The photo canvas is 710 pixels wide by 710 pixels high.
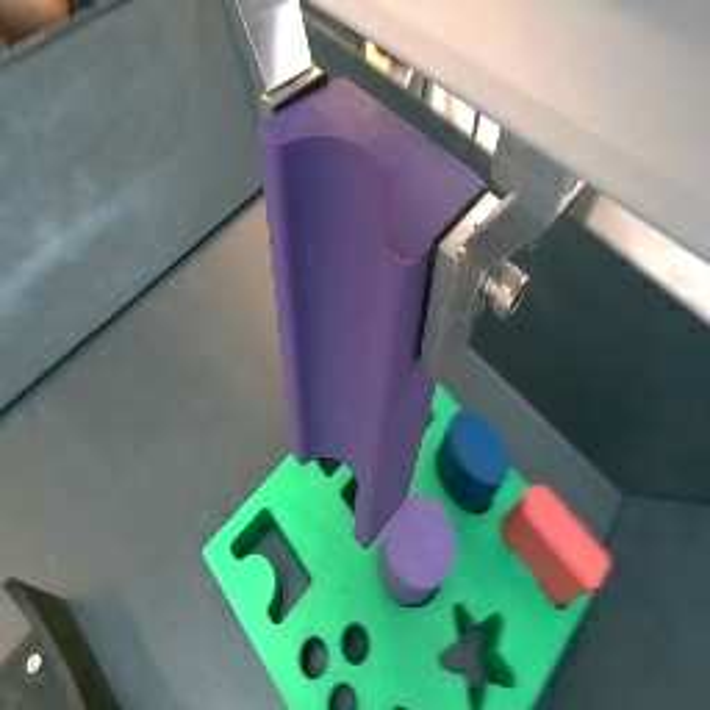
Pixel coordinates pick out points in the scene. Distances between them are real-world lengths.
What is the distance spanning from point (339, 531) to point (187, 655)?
0.151 metres

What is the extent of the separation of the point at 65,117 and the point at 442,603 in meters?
0.515

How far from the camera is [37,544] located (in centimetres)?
38.9

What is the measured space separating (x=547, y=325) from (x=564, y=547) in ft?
0.562

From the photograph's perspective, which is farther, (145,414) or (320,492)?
(145,414)

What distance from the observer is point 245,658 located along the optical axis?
359 mm

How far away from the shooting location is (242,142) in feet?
1.823

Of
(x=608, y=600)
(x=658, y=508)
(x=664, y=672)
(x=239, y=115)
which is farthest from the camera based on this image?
(x=239, y=115)

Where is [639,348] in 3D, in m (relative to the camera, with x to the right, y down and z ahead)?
(0.245, -0.004, 0.360)

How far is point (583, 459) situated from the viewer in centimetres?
43.7

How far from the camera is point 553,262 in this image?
394 mm

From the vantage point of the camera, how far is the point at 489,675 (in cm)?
35.0

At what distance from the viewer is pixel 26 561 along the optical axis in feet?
1.256

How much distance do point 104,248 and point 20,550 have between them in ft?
0.788

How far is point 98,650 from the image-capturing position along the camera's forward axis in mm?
358

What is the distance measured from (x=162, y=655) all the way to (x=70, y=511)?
13.8cm

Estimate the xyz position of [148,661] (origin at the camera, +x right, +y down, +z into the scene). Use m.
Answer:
(-0.165, 0.191, 0.356)

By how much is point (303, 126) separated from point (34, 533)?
41.6 cm

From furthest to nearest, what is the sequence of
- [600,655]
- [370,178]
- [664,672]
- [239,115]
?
1. [239,115]
2. [600,655]
3. [664,672]
4. [370,178]

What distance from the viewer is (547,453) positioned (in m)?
0.439

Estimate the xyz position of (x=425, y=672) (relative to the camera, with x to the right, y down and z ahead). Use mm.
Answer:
(58, 175, 315)

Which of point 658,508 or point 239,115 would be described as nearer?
point 658,508
